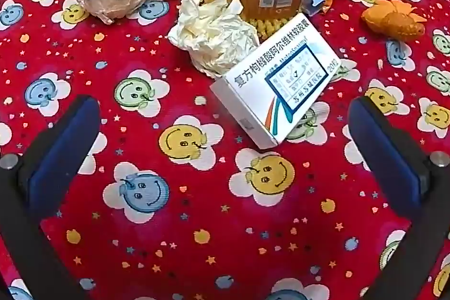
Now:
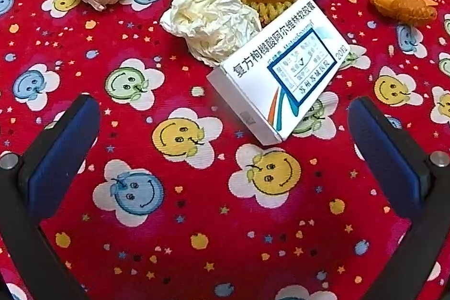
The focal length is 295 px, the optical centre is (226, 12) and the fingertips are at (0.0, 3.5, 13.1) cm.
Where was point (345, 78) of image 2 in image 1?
[336, 89]
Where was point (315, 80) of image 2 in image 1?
[307, 90]
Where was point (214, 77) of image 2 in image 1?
[216, 87]
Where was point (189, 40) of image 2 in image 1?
[193, 53]
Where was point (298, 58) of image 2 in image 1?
[292, 70]
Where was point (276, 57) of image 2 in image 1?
[273, 70]
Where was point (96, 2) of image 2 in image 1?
[105, 16]
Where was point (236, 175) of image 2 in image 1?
[236, 176]
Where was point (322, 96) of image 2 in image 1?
[314, 105]
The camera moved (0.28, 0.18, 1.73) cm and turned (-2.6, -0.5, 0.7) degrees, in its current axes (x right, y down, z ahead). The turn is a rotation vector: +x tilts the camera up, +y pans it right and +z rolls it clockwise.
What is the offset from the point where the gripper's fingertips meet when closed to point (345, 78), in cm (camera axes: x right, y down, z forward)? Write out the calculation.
In image 1: (336, 89)
Lens distortion: too large to triangulate
Depth ≈ 18.0 cm
Right of the camera ≈ 7.8 cm
Down from the camera ≈ 4.3 cm
From the fingertips = (right, down, depth) - fingertips = (7.8, 4.3, 18.0) - (0.0, 3.5, 13.1) = (7.8, 0.8, 4.9) cm
Would closing now pinch that exact spot? no
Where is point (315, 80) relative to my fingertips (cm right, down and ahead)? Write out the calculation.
In image 1: (307, 90)
Lens distortion: small
Corrected for the turn = (307, 90) rotated by (2.6, 0.5, -0.7) degrees = (310, 75)
Shift in x = 310 - 315 = -5 px, too small to triangulate
Depth ≈ 15.8 cm
Right of the camera ≈ 5.0 cm
Down from the camera ≈ 3.8 cm
From the fingertips = (right, down, depth) - fingertips = (5.0, 3.8, 15.8) - (0.0, 3.5, 13.1) = (5.0, 0.3, 2.7) cm
Would closing now pinch that exact spot? no
